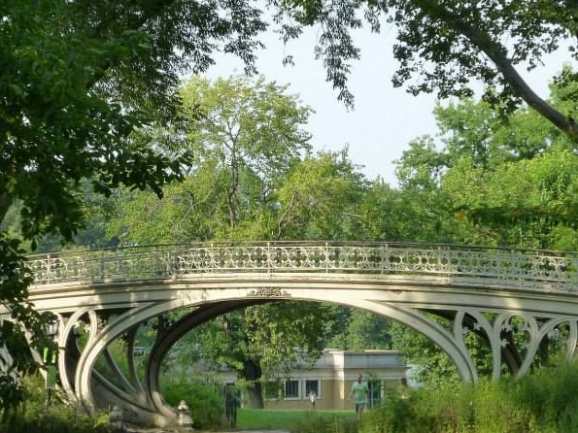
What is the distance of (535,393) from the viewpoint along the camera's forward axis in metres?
19.6

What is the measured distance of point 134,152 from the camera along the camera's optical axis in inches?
403

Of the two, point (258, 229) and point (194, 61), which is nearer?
point (194, 61)

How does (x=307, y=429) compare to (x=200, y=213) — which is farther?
(x=200, y=213)

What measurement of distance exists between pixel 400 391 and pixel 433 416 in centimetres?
150

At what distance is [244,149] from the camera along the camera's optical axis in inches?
1783

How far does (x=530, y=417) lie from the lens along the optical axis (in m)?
19.4

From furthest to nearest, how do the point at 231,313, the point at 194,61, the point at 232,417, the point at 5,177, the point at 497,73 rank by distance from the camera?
the point at 231,313
the point at 232,417
the point at 194,61
the point at 497,73
the point at 5,177

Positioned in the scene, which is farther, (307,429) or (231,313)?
(231,313)

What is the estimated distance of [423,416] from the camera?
21.1 meters

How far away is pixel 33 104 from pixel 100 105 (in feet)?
1.86

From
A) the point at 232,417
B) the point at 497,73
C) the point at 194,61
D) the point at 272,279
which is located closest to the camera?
the point at 497,73

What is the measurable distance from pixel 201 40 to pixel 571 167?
73.4 feet

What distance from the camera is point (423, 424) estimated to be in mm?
21151

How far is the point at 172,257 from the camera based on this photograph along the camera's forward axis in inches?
1266

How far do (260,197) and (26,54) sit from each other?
36.5 meters

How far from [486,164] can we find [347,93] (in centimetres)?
2993

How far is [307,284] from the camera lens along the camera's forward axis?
30216 millimetres

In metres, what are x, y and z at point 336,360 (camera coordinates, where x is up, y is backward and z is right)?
(-8.94, -76.48, 2.95)

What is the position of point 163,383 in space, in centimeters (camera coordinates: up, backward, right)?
(-551, -4048, -412)

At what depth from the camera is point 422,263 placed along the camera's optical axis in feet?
96.7

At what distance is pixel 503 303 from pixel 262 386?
2872cm

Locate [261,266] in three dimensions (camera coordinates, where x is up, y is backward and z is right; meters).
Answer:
(-1.26, -30.89, -0.68)
